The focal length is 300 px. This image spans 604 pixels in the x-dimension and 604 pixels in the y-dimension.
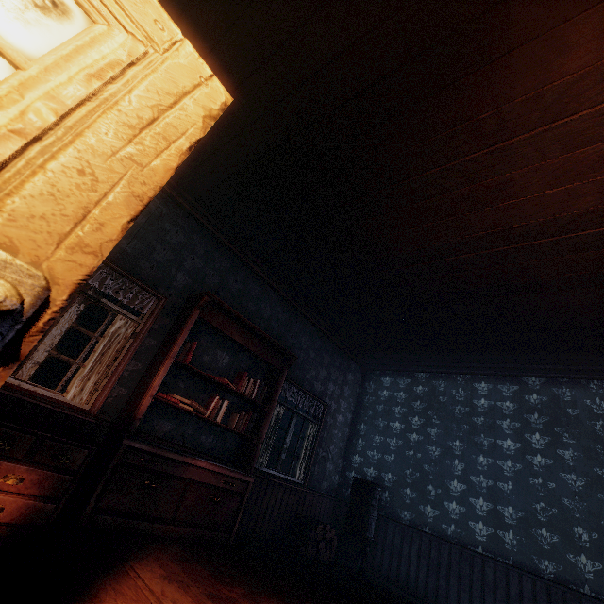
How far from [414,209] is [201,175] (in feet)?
9.17

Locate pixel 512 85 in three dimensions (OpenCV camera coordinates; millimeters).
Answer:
(1610, -1653, 2305)

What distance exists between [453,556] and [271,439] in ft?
11.0

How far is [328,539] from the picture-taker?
5.08 meters

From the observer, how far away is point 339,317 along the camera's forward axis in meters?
6.23

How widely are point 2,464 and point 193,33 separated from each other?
153 inches

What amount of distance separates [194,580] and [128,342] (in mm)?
2517

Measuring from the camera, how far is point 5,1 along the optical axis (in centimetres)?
253

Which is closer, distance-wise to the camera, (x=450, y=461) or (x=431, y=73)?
(x=431, y=73)

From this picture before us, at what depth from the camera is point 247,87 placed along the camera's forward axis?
9.58 feet

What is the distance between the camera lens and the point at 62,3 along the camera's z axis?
2.79 m

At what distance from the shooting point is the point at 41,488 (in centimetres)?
248

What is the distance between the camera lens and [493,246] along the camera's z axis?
3600mm

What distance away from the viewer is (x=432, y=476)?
5543 millimetres

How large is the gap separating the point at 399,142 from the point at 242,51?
5.39ft

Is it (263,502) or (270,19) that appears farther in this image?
(263,502)

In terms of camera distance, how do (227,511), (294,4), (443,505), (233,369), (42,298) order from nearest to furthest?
(42,298), (294,4), (227,511), (233,369), (443,505)

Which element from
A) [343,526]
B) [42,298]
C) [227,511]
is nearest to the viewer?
[42,298]

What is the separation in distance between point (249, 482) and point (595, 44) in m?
5.50

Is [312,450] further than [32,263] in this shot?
Yes

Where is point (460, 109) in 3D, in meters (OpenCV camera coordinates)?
(1.33, -1.62, 2.54)

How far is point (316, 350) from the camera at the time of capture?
646cm

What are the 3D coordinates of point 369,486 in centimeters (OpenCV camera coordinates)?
(123, 335, 548)
